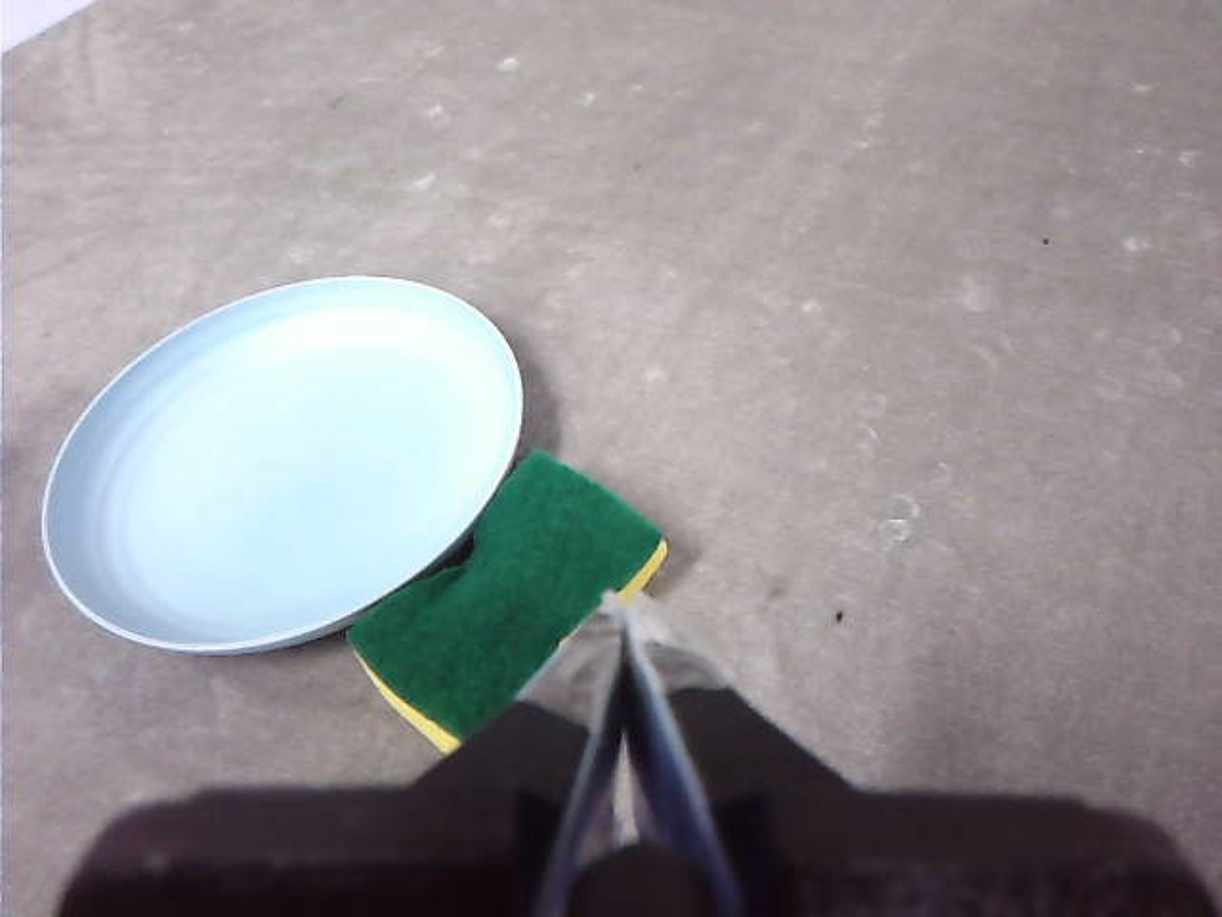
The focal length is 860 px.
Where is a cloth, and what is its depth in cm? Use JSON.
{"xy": [506, 598], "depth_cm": 29.3}
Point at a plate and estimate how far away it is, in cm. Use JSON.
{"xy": [287, 459], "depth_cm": 38.1}
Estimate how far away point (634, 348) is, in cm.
40.9
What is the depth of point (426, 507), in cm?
35.4
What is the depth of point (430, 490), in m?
0.360
